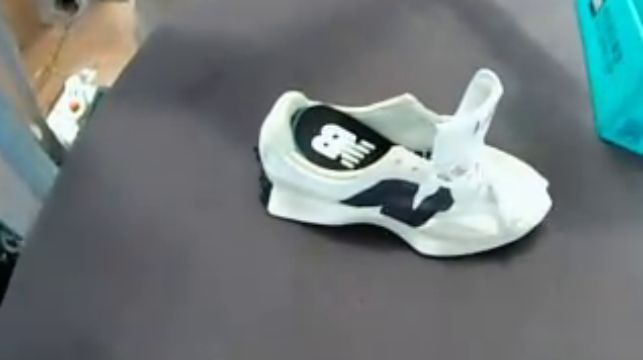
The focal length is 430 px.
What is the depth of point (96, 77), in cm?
132.9
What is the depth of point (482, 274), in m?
0.419
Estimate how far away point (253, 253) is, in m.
0.393
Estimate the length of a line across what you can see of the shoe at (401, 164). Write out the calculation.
Real size ≈ 13.7 cm
Edges: (394, 98), (411, 245)
Size in the image = √((411 - 394)² + (245 - 98)²) = 148 px
